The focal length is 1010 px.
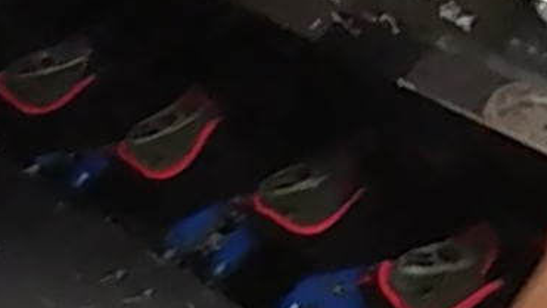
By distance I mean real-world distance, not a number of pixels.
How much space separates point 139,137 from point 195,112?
4.4 cm

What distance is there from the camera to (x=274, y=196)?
70.5 centimetres

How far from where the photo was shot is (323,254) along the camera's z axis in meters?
0.743

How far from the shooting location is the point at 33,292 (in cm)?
69.0

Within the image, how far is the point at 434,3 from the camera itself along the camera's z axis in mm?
410

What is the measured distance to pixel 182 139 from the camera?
73.3 cm

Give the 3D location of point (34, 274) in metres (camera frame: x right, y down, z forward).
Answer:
(-0.166, 0.084, 0.703)

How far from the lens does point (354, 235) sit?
740 mm

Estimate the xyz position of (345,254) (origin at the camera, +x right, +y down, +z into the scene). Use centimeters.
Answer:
(5.3, 7.3, 74.3)

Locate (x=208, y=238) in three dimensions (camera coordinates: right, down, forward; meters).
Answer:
(-0.049, 0.063, 0.759)

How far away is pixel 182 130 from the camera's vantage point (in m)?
0.731

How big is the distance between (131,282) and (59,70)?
0.180 meters

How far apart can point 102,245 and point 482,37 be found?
38.3 centimetres

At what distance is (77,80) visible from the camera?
76.6 centimetres

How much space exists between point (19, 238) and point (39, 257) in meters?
0.025

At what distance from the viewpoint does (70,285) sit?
0.693 meters
